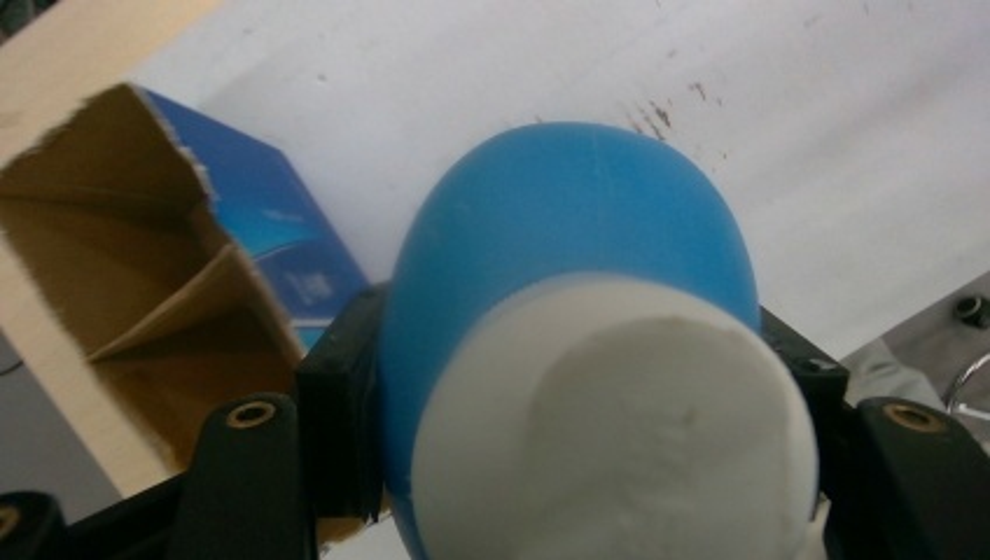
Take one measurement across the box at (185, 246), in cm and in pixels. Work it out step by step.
True size ≈ 17.5 cm
Opposite edges: (69, 332), (291, 169)
Size in the image = sqrt((291 - 69)^2 + (332 - 169)^2) = 275 px
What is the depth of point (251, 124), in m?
0.401
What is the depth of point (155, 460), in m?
0.436
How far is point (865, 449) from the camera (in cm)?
6.5
